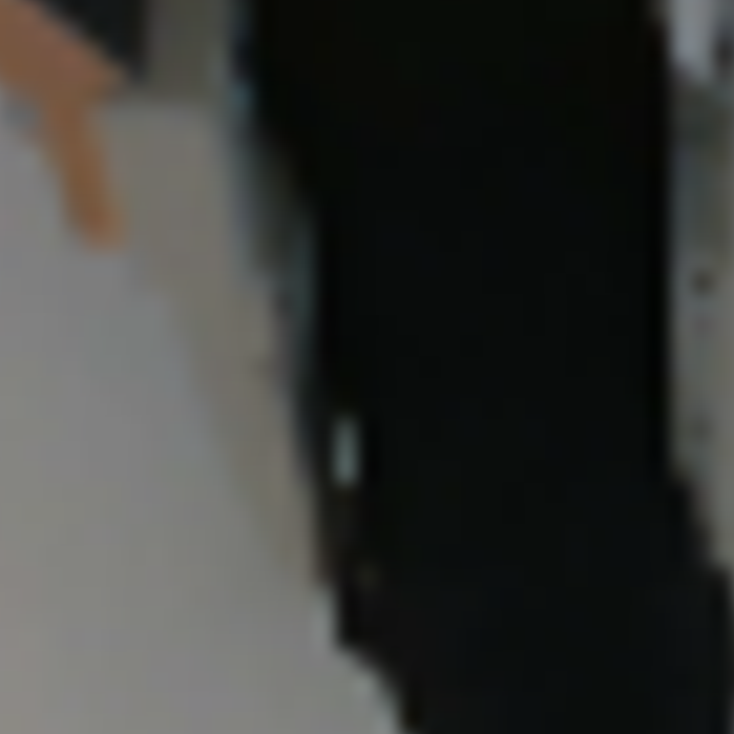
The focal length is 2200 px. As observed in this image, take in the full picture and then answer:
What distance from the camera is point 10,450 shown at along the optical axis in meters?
0.36

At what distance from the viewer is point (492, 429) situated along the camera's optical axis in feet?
0.61

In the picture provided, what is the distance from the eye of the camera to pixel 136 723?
0.39 m

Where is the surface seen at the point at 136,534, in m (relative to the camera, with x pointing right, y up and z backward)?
(-0.038, -0.028, -0.368)

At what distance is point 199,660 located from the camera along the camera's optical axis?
15.09 inches

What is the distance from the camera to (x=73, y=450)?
0.36 meters

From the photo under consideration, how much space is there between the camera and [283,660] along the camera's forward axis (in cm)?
38.6

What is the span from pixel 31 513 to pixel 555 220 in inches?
7.83

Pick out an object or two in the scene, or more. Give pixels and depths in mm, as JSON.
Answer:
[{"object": "dark vertical handle", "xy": [492, 325], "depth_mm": 183}]

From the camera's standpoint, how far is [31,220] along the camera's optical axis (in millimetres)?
336

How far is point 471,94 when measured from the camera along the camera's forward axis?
0.18m

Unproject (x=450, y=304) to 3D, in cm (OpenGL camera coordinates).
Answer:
(0.7, 0.5, -18.3)
